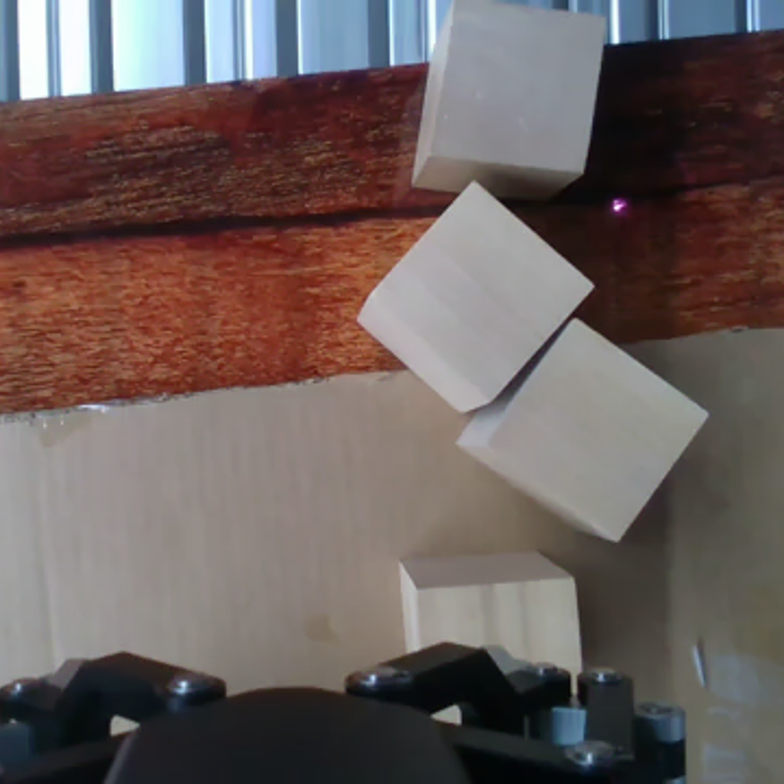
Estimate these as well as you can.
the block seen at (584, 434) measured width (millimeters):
62
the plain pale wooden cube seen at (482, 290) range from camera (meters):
0.365
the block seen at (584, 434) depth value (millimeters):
362
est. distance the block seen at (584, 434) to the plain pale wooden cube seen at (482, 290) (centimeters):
6.5
